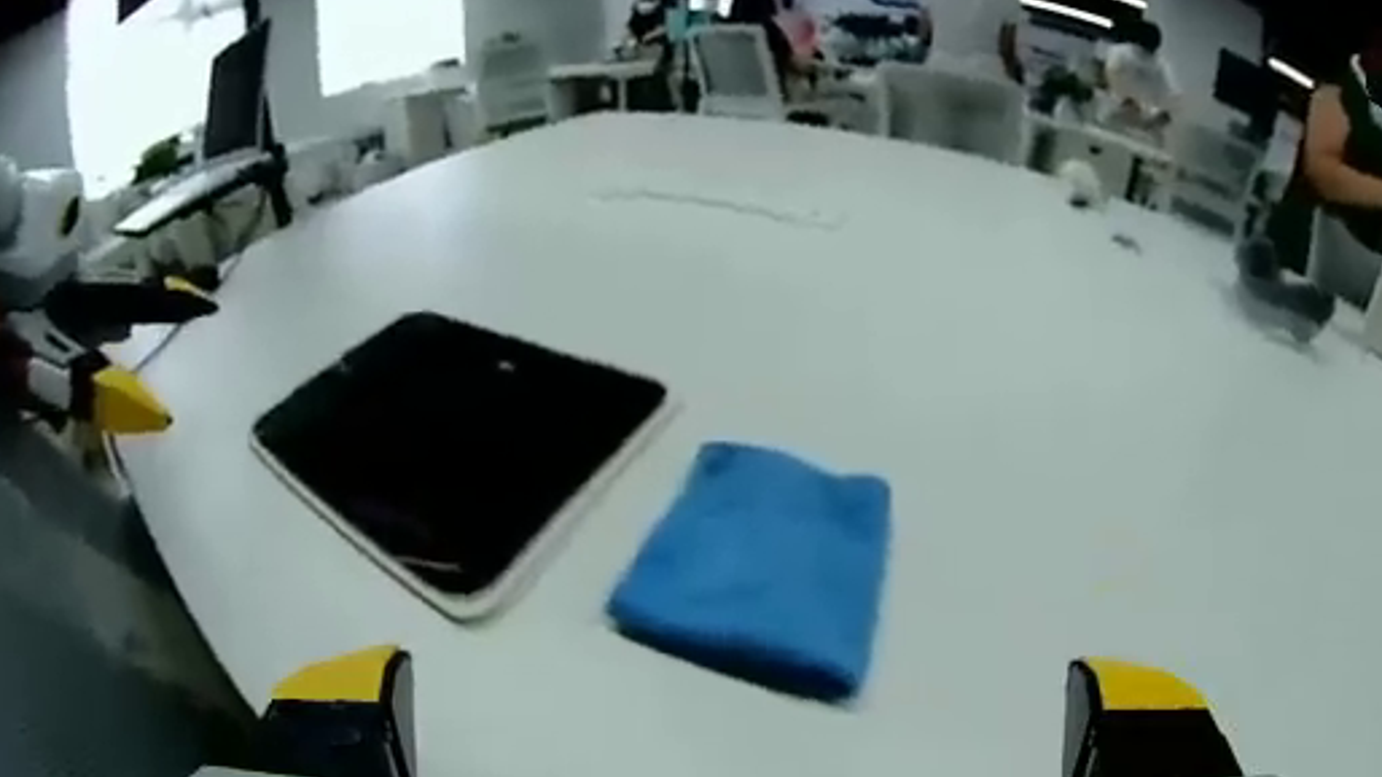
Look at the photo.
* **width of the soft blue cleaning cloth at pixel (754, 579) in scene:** 3.4 inches.
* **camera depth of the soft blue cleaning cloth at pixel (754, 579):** 7.6 inches.
